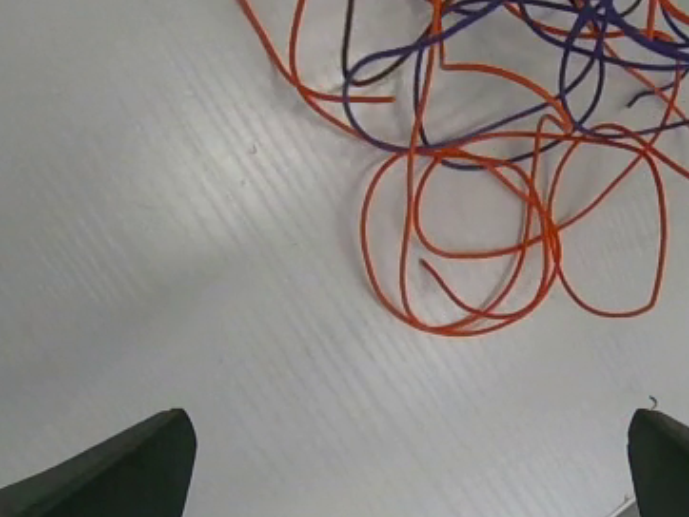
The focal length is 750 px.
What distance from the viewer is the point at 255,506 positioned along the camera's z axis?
265 millimetres

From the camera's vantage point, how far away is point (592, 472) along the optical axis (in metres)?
0.306

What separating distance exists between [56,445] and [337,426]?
94 millimetres

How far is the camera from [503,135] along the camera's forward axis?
0.280m

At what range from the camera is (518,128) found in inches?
11.09

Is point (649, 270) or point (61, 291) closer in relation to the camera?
point (61, 291)

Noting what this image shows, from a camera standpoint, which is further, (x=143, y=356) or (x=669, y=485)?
(x=143, y=356)

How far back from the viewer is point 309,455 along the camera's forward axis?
10.60 inches

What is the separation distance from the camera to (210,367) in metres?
0.257

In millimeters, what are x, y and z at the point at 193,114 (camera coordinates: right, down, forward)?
(-48, -45, 250)

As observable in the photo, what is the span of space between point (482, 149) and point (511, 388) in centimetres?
9.4

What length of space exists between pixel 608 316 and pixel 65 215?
207 mm

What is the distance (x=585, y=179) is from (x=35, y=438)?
0.219 metres

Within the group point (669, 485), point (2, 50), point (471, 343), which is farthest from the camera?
point (471, 343)

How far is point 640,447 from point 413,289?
5.65 inches

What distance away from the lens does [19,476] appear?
0.243m

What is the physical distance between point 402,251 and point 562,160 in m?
0.074

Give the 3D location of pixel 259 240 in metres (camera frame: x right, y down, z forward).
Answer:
(-0.028, -0.006, 0.258)

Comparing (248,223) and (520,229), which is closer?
(248,223)

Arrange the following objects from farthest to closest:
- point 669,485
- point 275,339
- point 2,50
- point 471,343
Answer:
1. point 471,343
2. point 275,339
3. point 2,50
4. point 669,485

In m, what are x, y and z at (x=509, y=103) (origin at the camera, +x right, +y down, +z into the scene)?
(0.061, -0.057, 0.280)

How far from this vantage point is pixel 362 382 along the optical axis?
0.273m

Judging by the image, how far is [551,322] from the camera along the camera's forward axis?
293 millimetres
